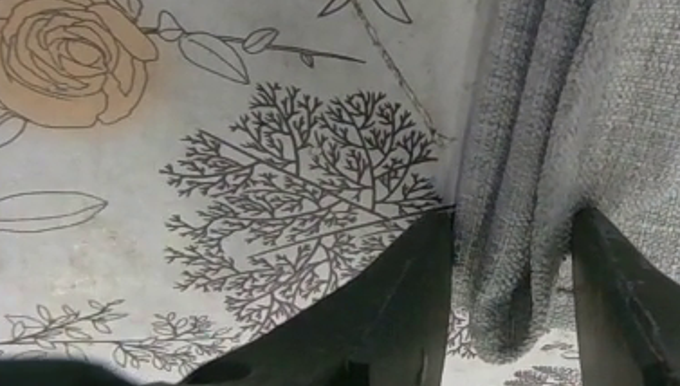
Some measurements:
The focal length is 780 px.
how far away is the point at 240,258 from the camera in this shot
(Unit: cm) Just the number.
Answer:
15.3
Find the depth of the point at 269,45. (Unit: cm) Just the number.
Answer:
12.8
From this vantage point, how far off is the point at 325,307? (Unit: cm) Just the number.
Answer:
10.0
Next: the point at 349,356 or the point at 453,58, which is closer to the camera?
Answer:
point at 349,356
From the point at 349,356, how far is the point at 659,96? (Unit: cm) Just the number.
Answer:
8.3
